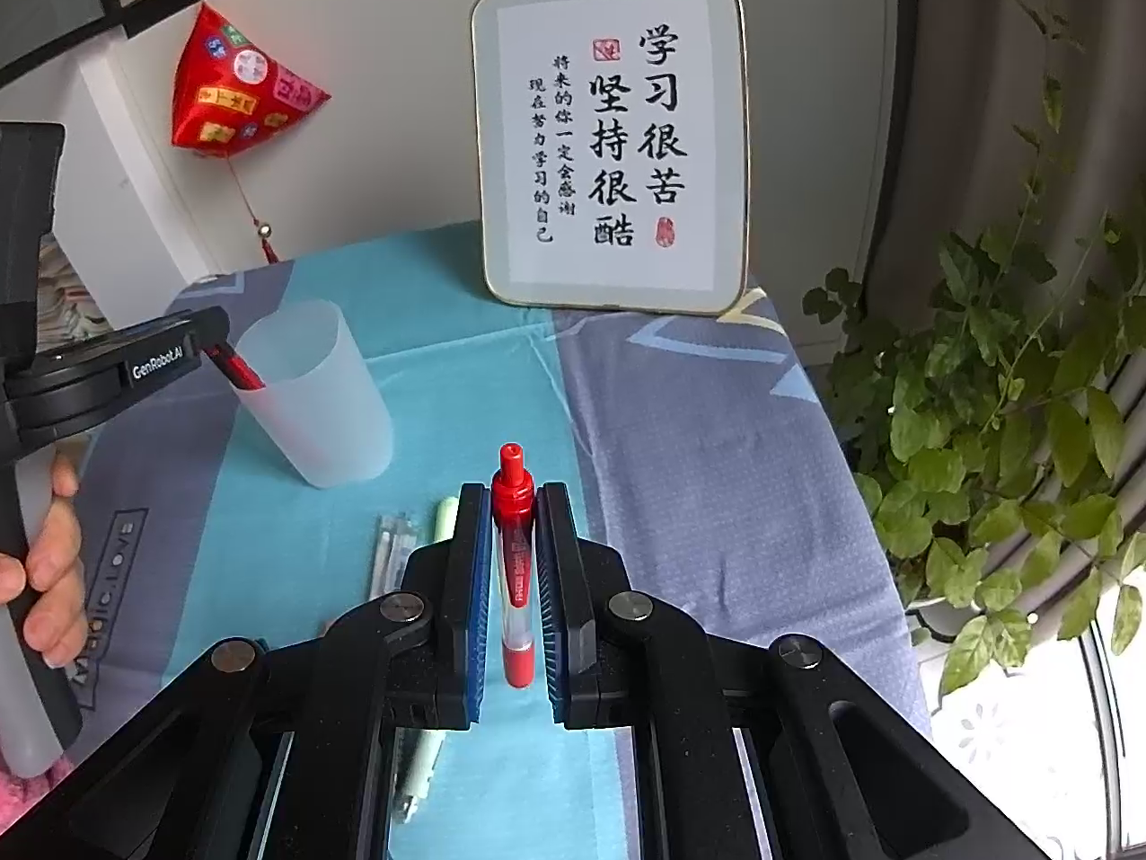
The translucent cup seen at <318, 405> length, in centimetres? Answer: Roughly 11 cm.
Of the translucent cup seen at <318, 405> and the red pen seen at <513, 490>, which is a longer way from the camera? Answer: The translucent cup is the more distant one.
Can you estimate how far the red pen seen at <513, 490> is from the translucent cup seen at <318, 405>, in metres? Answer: Somewhere around 0.19 m.
